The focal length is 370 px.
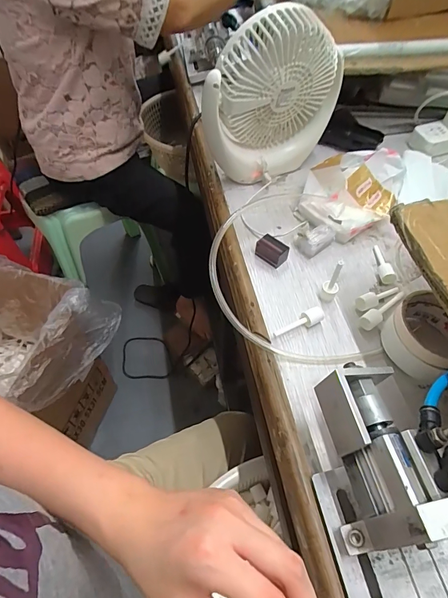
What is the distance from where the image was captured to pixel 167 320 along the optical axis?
1280 millimetres

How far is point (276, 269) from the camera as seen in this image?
0.491m

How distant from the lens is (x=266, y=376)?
39.5 cm

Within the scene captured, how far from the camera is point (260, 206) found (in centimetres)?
56.3

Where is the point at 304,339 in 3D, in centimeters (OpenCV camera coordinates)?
(9.4, 4.7, 43.1)

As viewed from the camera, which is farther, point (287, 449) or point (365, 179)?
point (365, 179)

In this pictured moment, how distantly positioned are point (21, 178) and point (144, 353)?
0.621m

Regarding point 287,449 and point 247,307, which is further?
point 247,307

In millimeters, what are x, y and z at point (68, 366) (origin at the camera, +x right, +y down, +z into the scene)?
(-311, 135, 741)

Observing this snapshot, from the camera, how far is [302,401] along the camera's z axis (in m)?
0.384

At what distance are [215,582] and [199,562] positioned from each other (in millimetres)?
12

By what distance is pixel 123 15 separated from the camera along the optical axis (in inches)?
23.91

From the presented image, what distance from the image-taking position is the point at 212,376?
1125mm

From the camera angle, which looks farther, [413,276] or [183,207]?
[183,207]

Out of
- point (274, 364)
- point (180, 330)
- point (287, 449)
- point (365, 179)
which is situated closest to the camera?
point (287, 449)

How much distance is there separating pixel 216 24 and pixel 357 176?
0.442 m

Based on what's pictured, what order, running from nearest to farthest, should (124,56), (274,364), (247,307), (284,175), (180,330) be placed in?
(274,364)
(247,307)
(284,175)
(124,56)
(180,330)

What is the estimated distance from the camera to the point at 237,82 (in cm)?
47.8

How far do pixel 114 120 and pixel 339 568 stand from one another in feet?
2.878

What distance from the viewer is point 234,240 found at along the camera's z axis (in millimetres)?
491

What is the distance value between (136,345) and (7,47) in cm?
83.0

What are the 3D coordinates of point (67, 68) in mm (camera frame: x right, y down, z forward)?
(-307, -450, 726)

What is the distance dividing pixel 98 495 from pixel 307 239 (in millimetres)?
374
